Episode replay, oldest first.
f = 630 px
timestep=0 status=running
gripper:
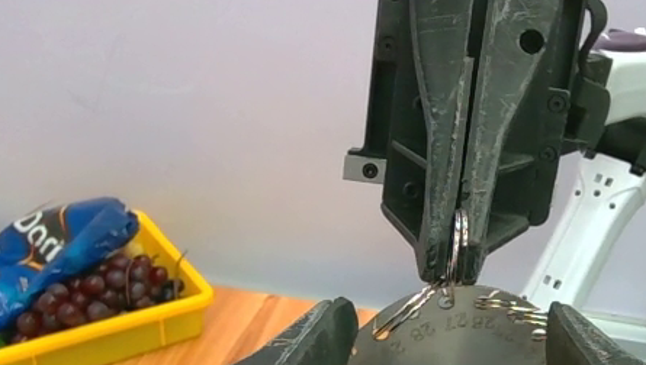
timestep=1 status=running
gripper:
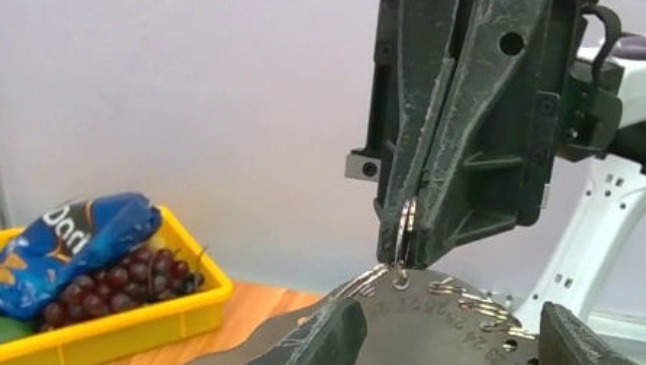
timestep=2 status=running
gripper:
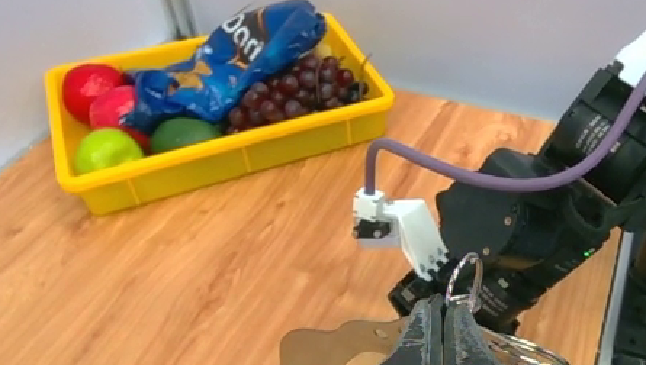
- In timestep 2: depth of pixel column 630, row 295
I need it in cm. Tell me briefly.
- 55.3 centimetres or so.
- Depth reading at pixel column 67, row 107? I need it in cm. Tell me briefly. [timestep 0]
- Roughly 90.6 centimetres from the viewpoint.
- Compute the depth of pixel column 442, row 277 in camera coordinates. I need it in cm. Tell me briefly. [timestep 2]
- Estimated at 44.0 centimetres.
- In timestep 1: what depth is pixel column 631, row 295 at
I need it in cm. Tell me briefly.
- Approximately 80.8 centimetres.
